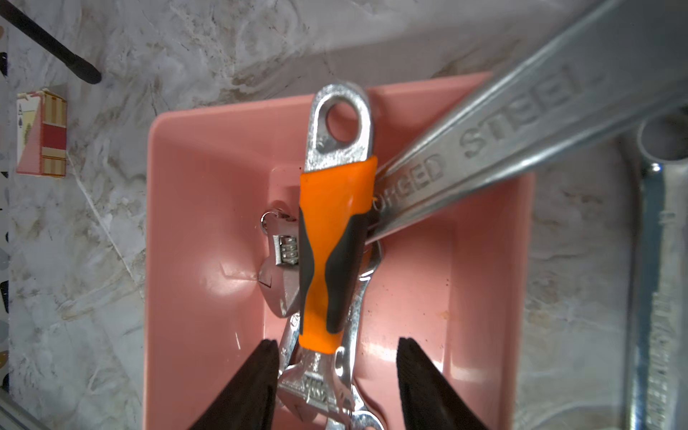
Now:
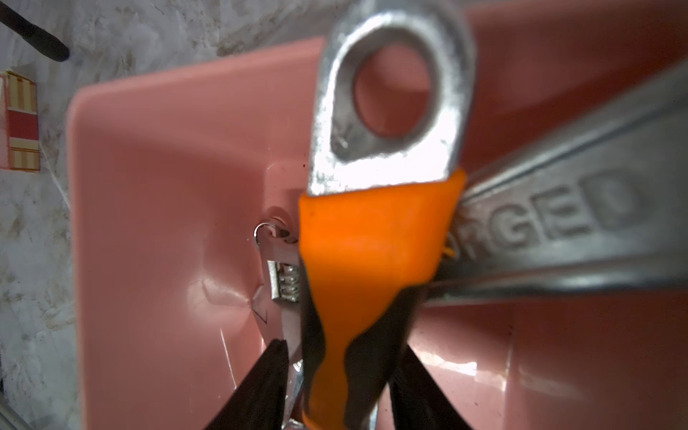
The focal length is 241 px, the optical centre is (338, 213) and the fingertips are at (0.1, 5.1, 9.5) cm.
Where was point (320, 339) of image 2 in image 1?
[311, 260]
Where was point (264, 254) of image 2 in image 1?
[270, 231]
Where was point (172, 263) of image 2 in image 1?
[206, 239]
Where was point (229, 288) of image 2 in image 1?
[241, 265]
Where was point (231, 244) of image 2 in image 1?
[245, 229]
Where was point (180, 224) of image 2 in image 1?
[212, 210]
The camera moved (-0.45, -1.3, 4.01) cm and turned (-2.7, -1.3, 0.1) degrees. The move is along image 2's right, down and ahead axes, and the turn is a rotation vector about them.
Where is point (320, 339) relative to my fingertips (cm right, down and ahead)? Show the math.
Same point in image 1: (311, 260)
Lens distortion: small
With the camera's turn undone = (311, 260) rotated by (2.7, 1.3, -0.1) degrees = (317, 248)
Parallax in y = 248 - 339 = -91 px
Pixels from centre = 248 - 213 = 35 px
Depth = (focal length * move down - pixels from centre * move ahead) / parallax = (241 * (-1.3) - 35 * 4.01) / (-91) = (-313.3 - 140.35) / (-91) = -453.65 / (-91) = 5.0 cm
Right of the camera: about -0.4 cm
Down from the camera: about 2.4 cm
Offset = (right, down, depth) - fingertips = (-0.4, 2.4, 5.0) - (0.1, 5.1, 9.5) = (-0.5, -2.7, -4.5) cm
Between the fingers? no
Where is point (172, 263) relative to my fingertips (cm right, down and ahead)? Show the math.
Same point in image 1: (206, 239)
Lens distortion: small
With the camera's turn undone = (206, 239) rotated by (2.7, 1.3, -0.1) degrees = (214, 228)
Parallax in x = 214 - 172 = 42 px
Pixels from centre = 214 - 338 = -124 px
Depth = (focal length * move right - pixels from centre * move ahead) / parallax = (241 * (-0.45) - (-124) * 4.01) / 42 = (-108.45 - (-497.24)) / 42 = 388.79 / 42 = 9.3 cm
Right of the camera = (x - centre x) * depth / focal length = (172 - 338) * 9.3 / 241 = -6.4 cm
Down from the camera = (y - centre y) * depth / focal length = (263 - 213) * 9.3 / 241 = 1.9 cm
Offset = (right, down, depth) - fingertips = (-6.4, 1.9, 9.3) - (0.1, 5.1, 9.5) = (-6.5, -3.2, -0.2) cm
Between the fingers? no
